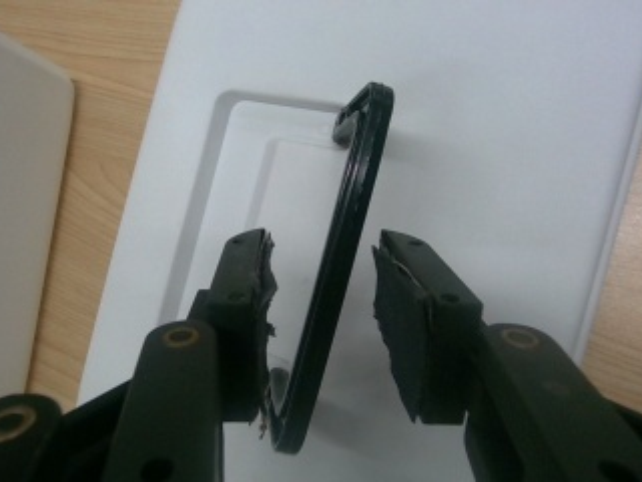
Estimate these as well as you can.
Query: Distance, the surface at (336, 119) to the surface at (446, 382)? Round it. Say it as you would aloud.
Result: ten centimetres
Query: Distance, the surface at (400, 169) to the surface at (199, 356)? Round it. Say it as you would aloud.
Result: eleven centimetres
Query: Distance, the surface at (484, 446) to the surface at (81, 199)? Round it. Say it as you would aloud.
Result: twenty-two centimetres
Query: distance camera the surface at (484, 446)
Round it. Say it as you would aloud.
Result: seven centimetres
